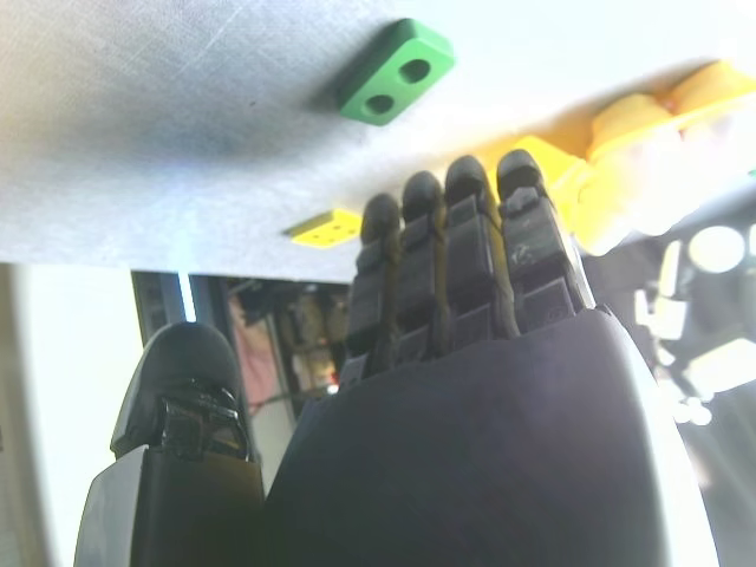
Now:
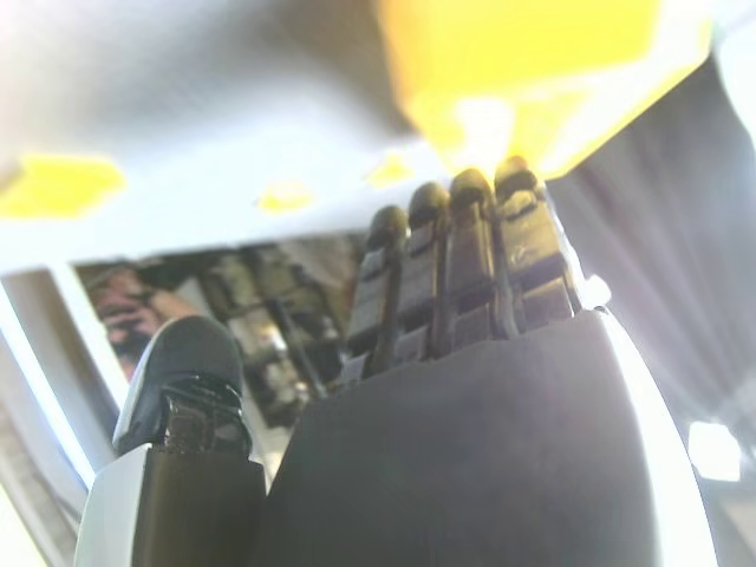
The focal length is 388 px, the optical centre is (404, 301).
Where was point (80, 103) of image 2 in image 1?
[395, 176]
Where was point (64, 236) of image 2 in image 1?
[300, 252]
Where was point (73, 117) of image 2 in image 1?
[384, 183]
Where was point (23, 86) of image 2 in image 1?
[382, 164]
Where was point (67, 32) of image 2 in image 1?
[430, 142]
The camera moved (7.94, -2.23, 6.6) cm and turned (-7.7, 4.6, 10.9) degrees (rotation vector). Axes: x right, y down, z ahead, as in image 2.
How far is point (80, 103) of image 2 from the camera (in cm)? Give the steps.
Match in image 1: (395, 176)
Lens distortion: small
Corrected for the turn = (395, 176) rotated by (7.7, -4.6, -10.9) degrees = (332, 122)
Parallax in x = 332 - 80 = 252 px
Pixels from centre = 332 - 404 = -72 px
Depth = (focal length * move right - pixels from centre * move ahead) / parallax = (388 * 7.94 - (-72) * 6.6) / 252 = (3080.72 - (-475.2)) / 252 = 3555.92 / 252 = 14.1 cm
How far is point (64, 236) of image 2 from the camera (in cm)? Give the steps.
Match in image 1: (300, 252)
Lens distortion: small
Corrected for the turn = (300, 252) rotated by (7.7, -4.6, -10.9) degrees = (250, 221)
Parallax in x = 250 - 64 = 186 px
Pixels from centre = 250 - 404 = -154 px
Depth = (focal length * move right - pixels from centre * move ahead) / parallax = (388 * 7.94 - (-154) * 6.6) / 186 = (3080.72 - (-1016.4)) / 186 = 4097.12 / 186 = 22.0 cm
